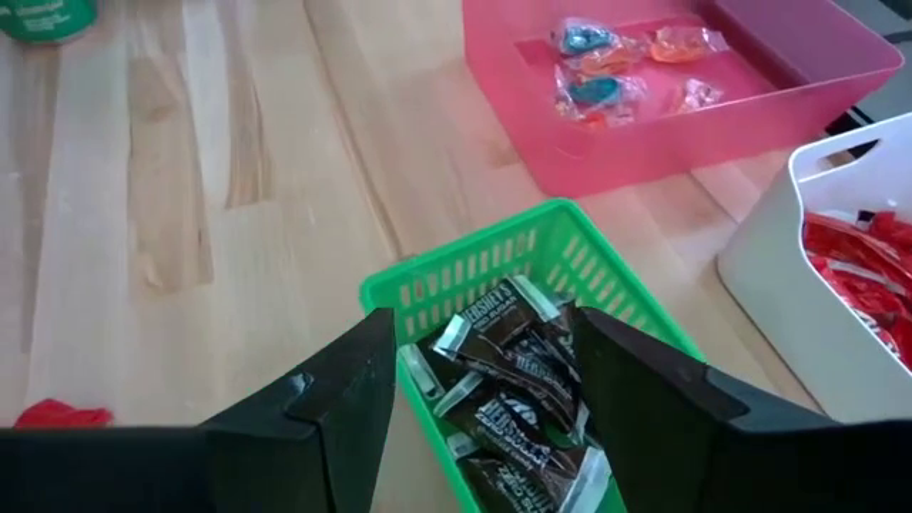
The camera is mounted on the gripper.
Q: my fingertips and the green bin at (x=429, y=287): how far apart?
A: About 11 cm
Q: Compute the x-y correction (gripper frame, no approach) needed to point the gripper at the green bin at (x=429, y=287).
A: Left by 2 cm and down by 3 cm
